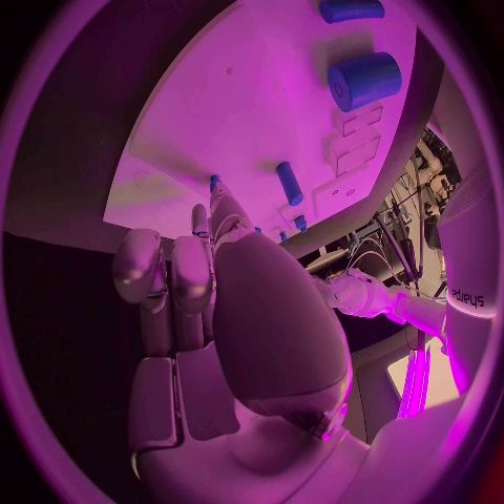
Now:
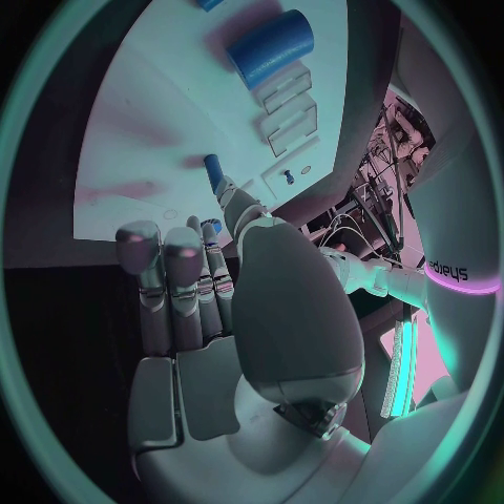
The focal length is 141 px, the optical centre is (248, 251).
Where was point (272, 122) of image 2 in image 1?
[343, 144]
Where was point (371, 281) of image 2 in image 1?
[392, 307]
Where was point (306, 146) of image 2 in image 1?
[357, 170]
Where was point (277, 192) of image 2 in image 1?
[320, 209]
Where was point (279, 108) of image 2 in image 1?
[353, 133]
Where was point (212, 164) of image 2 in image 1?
[288, 172]
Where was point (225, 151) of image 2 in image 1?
[294, 161]
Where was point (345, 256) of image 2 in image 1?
[371, 279]
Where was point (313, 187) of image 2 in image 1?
[348, 208]
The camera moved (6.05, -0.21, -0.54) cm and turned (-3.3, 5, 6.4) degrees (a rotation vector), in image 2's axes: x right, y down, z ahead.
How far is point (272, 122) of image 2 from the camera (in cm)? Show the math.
Match in image 1: (343, 144)
Lens distortion: too large to triangulate
Depth by eye ≈ 13.0 cm
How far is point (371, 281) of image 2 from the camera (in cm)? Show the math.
Match in image 1: (392, 307)
Lens distortion: too large to triangulate
Depth by eye ≈ 39.0 cm
